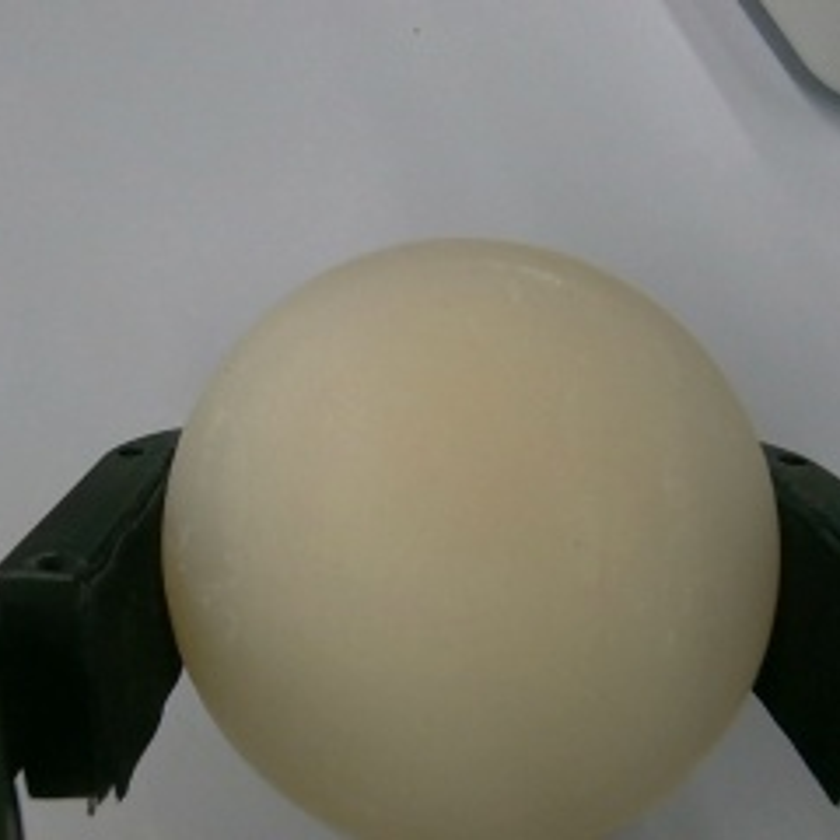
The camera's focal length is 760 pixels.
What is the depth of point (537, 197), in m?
0.16
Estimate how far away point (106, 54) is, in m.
0.18
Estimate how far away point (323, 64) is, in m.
0.18
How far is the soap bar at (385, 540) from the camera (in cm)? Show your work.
Physical span: about 6.1 cm
Edge pixels: (166, 540), (775, 540)
Span in the image = 775 - 166 = 609 px
Depth = focal length * physical span / span in the image = 760 * 6.1 / 609 = 7.6 cm
